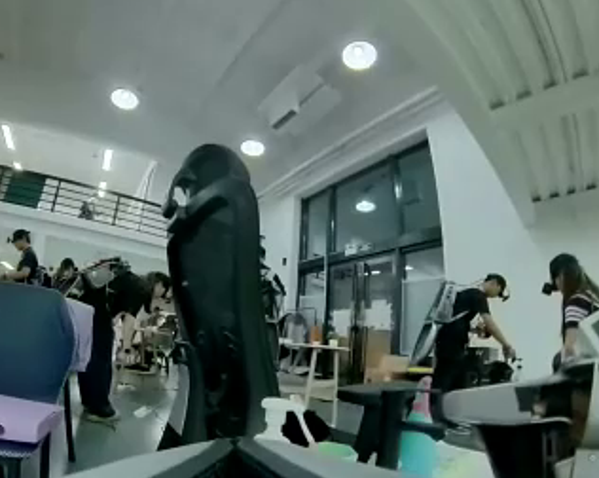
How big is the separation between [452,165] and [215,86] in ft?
12.79

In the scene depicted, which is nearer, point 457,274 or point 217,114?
point 457,274

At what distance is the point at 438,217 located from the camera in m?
4.54

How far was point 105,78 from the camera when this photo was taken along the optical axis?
12.820ft

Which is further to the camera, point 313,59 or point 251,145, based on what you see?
point 251,145

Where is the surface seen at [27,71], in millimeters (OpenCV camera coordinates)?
(-4122, -3055, 3184)

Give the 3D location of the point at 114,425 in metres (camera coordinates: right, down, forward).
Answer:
(-1.180, 1.201, 1.349)

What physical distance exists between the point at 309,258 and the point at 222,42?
4.38m

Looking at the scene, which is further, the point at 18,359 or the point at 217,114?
the point at 217,114

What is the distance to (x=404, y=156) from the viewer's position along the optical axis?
17.562ft

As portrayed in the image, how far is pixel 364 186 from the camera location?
587.5 centimetres

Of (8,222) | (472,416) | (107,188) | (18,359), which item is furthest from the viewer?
(107,188)

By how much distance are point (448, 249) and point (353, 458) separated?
420.4cm

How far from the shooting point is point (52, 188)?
13.644ft

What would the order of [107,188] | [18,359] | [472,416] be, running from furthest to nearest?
[107,188] > [18,359] > [472,416]

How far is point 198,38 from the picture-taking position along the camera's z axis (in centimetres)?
377.0

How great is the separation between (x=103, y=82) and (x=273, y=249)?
481.9cm

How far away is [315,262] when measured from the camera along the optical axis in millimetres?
6190

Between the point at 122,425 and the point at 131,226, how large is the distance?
457.1 centimetres

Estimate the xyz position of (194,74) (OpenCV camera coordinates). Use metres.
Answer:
(-1.571, -2.740, 4.299)

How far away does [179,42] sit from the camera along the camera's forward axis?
375.1 cm

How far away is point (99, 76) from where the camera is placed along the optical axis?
3.84m

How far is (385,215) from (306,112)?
7.555 feet
